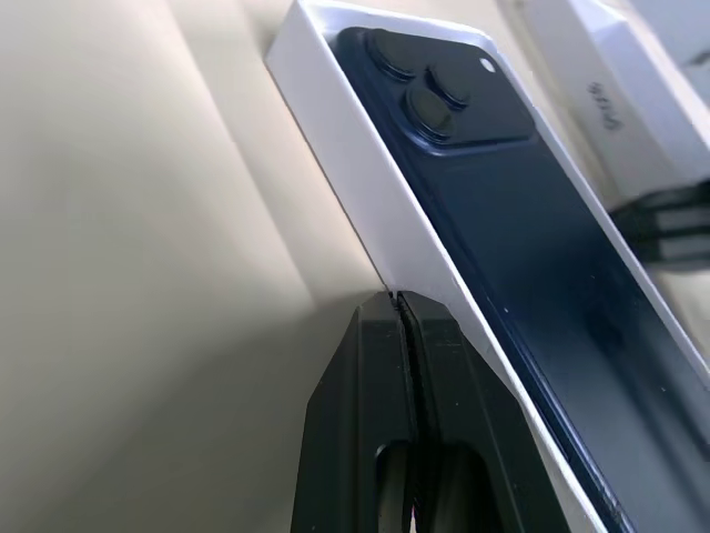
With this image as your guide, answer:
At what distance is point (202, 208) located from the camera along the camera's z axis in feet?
0.30

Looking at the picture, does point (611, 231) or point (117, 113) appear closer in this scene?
point (117, 113)

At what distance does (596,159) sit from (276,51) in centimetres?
22.9

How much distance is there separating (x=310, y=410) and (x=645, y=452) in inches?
3.49

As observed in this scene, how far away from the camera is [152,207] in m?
0.09

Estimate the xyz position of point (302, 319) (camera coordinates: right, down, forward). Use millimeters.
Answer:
(-12, 11, 97)

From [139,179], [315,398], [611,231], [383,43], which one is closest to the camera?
[315,398]

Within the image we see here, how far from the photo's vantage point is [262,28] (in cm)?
12.9

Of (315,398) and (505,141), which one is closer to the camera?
(315,398)

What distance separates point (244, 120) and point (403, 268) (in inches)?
2.18

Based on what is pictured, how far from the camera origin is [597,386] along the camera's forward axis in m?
0.10

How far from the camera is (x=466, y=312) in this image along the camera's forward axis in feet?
0.30

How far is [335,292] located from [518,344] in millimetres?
42

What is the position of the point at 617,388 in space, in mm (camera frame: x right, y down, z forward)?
(67, 30, 110)

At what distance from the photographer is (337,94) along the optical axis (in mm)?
104

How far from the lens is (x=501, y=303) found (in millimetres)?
99

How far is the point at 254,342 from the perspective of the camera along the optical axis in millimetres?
86

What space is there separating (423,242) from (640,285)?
99mm

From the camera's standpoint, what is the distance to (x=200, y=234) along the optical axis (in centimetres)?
9.0

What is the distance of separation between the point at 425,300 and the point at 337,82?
5.6cm

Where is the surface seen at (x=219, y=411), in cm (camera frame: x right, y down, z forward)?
(-2.4, 2.5, 7.7)

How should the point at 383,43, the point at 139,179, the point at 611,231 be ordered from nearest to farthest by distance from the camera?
1. the point at 139,179
2. the point at 383,43
3. the point at 611,231
